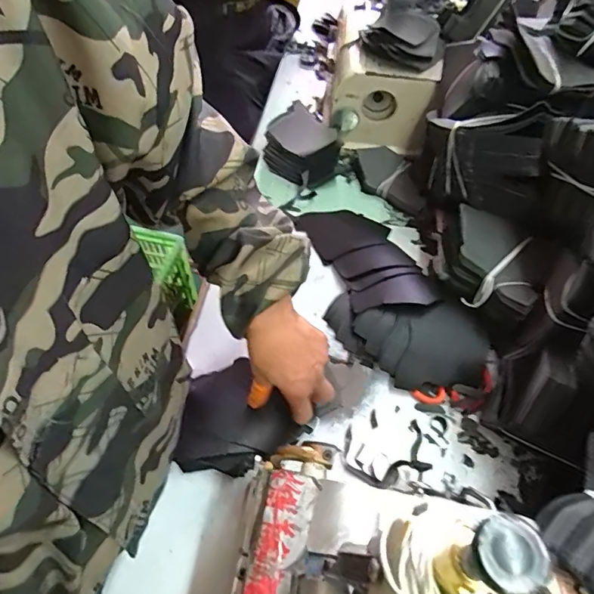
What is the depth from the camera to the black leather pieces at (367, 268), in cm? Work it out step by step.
Edge pixels: (294, 220), (441, 298)
Real size parallel to the image plane: about 24.1 cm
Apparent size = sqrt((441 - 294)^2 + (298 - 220)^2) = 166 px
Focal length: about 460 px
Depth = focal length * real size / apparent size = 460 * 24.1 / 166 = 66.8 cm
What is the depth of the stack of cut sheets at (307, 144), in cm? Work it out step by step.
Edge pixels: (268, 124), (333, 176)
Real size parallel to the image plane: about 14.1 cm
Apparent size = sqrt((333 - 268)^2 + (176 - 124)^2) = 83 px
Depth = focal length * real size / apparent size = 460 * 14.1 / 83 = 78.1 cm
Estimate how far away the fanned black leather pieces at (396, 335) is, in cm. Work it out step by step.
Edge pixels: (329, 327), (488, 340)
Real size parallel to the image plane: about 20.4 cm
Apparent size = sqrt((488 - 329)^2 + (340 - 327)^2) = 160 px
Depth = focal length * real size / apparent size = 460 * 20.4 / 160 = 58.6 cm
